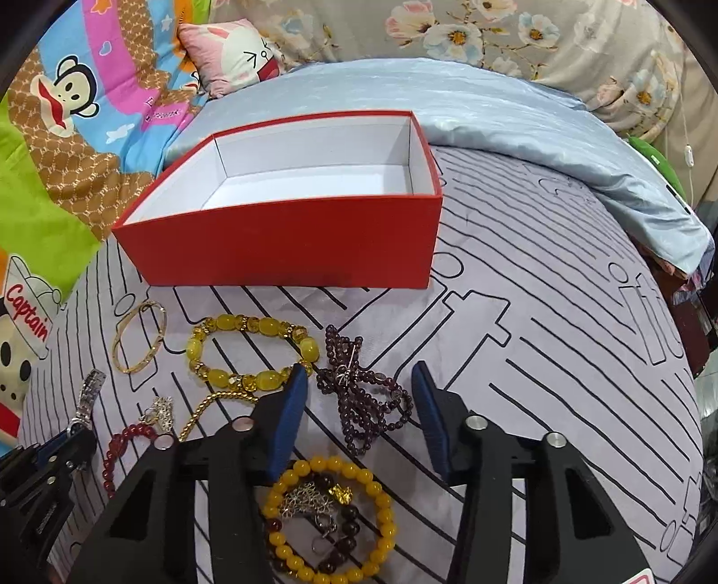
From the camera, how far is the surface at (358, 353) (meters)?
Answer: 0.147 m
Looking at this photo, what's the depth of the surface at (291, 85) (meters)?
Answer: 0.548 m
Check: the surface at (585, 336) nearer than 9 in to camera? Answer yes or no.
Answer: yes
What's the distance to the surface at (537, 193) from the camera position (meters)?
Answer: 0.241 m
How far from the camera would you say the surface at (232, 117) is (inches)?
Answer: 14.9 in
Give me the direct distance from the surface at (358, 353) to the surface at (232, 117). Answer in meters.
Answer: 0.483 m
